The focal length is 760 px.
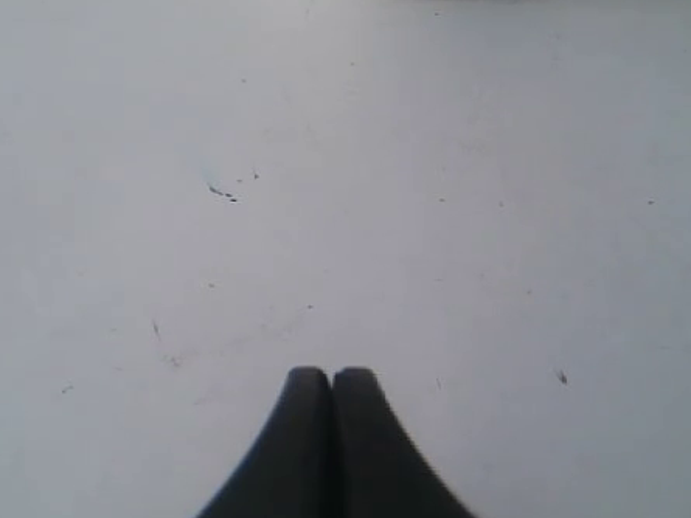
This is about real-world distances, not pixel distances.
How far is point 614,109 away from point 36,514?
0.999ft

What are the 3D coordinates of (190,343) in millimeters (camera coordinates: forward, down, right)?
(281, 31, -57)

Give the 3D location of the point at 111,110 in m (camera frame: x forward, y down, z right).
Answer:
(0.375, -0.074, -0.117)

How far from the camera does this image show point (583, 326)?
0.289 meters

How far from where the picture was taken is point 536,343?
0.283 metres

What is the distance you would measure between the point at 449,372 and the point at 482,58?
0.198 metres

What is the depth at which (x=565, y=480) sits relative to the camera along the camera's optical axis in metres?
0.245

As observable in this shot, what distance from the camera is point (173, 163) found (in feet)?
1.148

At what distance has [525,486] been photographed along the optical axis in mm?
243

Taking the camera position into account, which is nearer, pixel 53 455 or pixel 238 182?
pixel 53 455

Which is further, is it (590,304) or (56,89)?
(56,89)

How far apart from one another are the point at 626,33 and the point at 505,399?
247 mm

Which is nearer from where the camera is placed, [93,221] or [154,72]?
[93,221]

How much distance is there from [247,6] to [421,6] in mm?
100

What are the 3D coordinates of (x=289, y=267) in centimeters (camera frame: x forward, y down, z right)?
(30.6, 0.3, -2.2)

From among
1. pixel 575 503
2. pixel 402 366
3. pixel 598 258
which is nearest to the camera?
pixel 575 503

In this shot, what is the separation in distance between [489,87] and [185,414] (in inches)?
8.94

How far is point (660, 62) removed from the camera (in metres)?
0.399

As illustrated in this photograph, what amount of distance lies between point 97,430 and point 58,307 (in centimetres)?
6.0

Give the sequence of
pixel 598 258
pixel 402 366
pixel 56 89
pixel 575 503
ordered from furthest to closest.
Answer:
pixel 56 89 > pixel 598 258 > pixel 402 366 > pixel 575 503

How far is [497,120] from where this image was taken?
1.211 feet

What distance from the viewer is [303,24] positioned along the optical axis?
42.2 centimetres

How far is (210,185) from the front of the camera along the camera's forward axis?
1.115 ft
